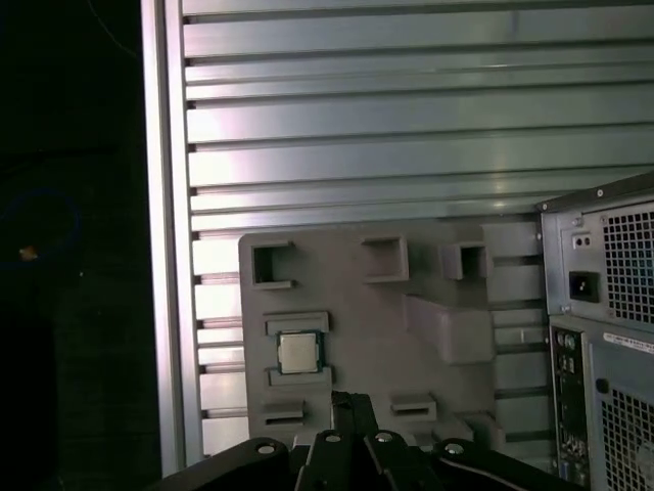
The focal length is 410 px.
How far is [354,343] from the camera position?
1.171 feet

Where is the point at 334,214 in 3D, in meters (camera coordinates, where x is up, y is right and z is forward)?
(0.033, 0.007, 0.368)

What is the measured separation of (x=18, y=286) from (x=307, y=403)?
1.242m

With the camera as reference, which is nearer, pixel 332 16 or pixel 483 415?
pixel 483 415

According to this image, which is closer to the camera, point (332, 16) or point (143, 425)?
point (332, 16)

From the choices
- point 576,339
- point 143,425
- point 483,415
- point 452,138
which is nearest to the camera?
point 576,339

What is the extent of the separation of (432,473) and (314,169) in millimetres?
307

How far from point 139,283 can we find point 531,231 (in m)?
1.130

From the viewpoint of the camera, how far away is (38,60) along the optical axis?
4.035ft

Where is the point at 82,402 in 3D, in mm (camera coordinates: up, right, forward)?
(-452, -729, 1187)

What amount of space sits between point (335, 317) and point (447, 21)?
0.294 meters

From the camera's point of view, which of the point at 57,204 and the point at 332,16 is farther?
the point at 57,204

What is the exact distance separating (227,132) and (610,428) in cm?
38.7

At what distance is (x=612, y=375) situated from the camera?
0.922 ft

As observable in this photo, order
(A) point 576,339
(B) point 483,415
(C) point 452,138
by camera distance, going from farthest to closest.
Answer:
1. (C) point 452,138
2. (B) point 483,415
3. (A) point 576,339

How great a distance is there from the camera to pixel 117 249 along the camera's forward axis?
3.972 feet

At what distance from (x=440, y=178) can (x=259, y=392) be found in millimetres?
252

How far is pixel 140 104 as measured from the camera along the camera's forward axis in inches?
48.26

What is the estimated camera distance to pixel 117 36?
123.8cm

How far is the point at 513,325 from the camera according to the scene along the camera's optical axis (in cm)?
36.8

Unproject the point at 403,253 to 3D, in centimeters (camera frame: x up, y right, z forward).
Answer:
(-0.2, 6.0, 32.1)

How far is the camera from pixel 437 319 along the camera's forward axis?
0.760ft

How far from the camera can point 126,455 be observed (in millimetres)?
1184
